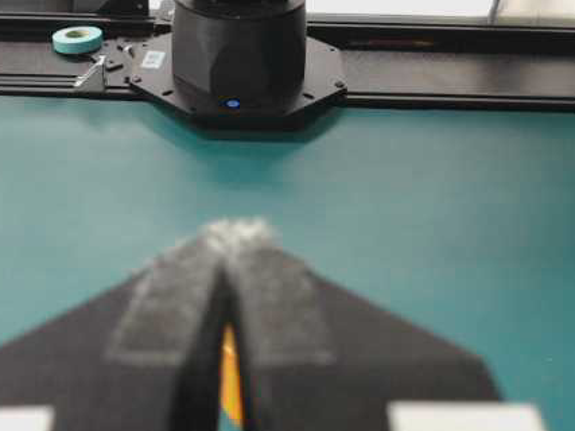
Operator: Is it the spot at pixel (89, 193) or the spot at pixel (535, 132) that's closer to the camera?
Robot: The spot at pixel (89, 193).
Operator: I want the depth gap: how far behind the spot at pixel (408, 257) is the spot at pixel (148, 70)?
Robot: About 7.2 inches.
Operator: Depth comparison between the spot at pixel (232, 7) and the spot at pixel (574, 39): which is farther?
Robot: The spot at pixel (574, 39).
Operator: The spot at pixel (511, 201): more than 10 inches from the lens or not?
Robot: Yep.
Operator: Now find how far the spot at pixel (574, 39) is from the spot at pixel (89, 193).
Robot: About 20.8 inches.
